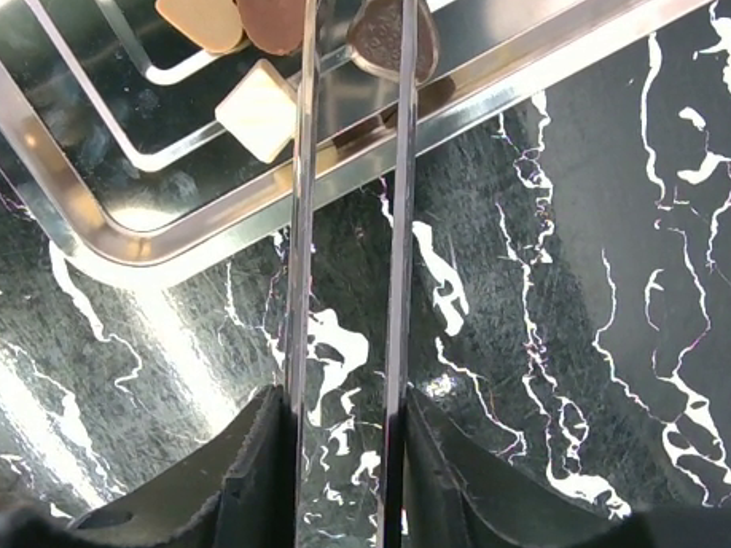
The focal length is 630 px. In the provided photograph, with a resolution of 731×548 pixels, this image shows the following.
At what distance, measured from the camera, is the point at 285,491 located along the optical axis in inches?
4.88

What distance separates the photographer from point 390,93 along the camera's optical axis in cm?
23.2

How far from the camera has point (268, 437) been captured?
108mm

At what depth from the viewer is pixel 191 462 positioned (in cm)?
9.5

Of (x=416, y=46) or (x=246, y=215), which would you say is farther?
(x=246, y=215)

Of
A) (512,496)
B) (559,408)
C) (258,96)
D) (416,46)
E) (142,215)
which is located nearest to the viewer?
(512,496)

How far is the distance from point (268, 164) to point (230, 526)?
18.2 cm

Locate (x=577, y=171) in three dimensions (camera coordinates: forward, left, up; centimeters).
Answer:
(24.5, -8.1, 3.9)

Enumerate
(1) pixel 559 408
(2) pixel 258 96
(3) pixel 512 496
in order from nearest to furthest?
(3) pixel 512 496, (2) pixel 258 96, (1) pixel 559 408

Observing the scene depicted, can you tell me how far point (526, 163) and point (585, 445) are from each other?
0.135 m

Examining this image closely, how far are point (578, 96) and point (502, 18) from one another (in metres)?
0.040

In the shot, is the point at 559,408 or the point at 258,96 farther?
the point at 559,408

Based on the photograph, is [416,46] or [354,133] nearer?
[416,46]

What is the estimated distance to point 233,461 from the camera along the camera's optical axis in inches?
3.74

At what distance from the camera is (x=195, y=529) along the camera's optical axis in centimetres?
6.4

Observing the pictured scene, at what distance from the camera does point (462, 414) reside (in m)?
0.279

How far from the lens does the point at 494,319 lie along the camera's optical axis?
26.4cm

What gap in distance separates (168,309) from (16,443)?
4.04 inches

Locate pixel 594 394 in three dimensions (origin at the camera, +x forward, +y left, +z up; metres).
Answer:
(0.277, -0.102, -0.054)

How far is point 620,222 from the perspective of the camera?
0.252 m

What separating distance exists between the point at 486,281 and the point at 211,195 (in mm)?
116

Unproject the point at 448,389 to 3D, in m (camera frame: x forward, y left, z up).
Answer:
(0.274, -0.037, -0.051)

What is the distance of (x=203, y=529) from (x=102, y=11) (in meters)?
0.210
